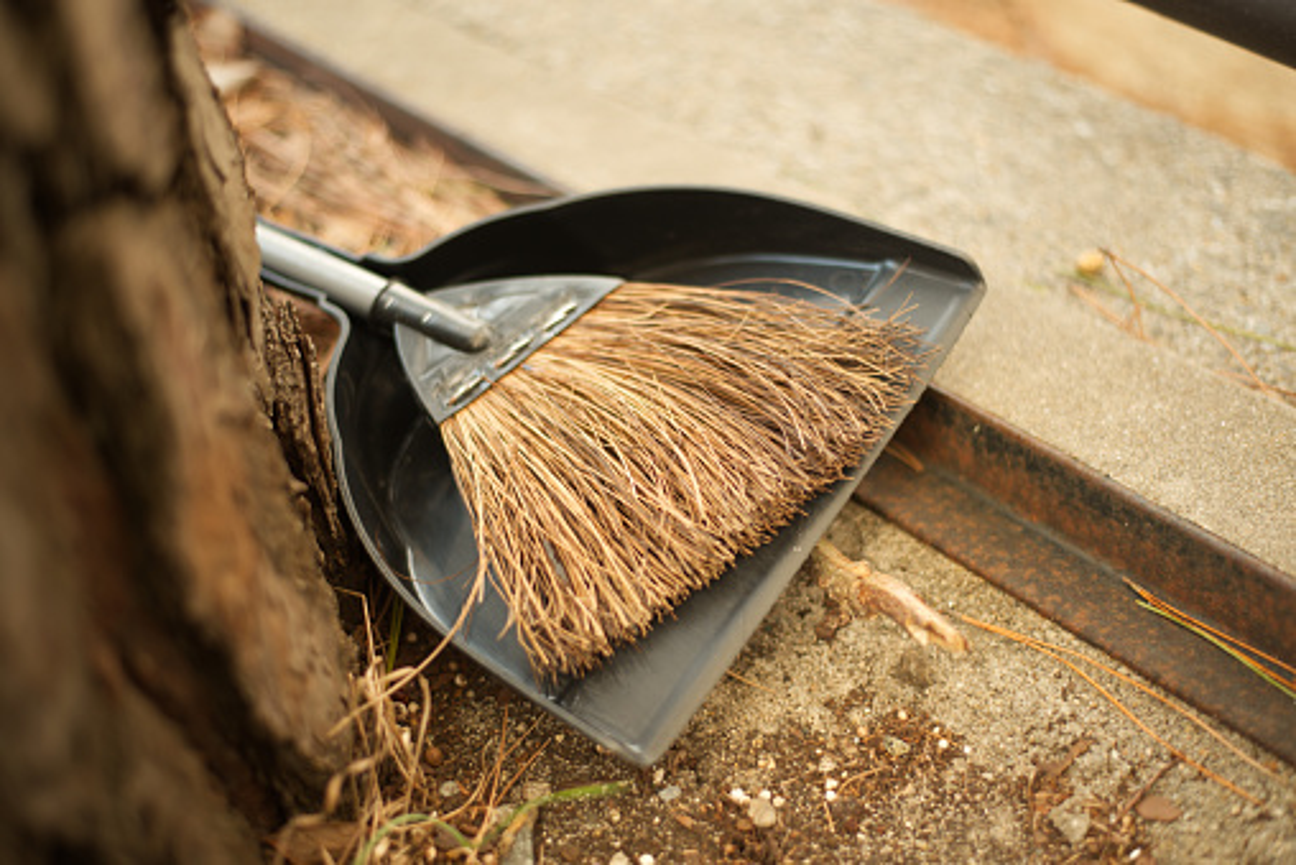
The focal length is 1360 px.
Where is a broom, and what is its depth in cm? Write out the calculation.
Location: (662, 452)
Endpoints: (478, 570), (901, 315)
Span in pixels = sqrt((901 - 478)^2 + (570 - 315)^2) = 494 px
Actual span: about 18.9 cm
Distance from the camera = focal length * actual span / span in pixels = 1360 * 18.9 / 494 = 52.0 cm
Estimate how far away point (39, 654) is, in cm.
34.5
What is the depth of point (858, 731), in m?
0.531
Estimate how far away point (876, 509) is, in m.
0.602
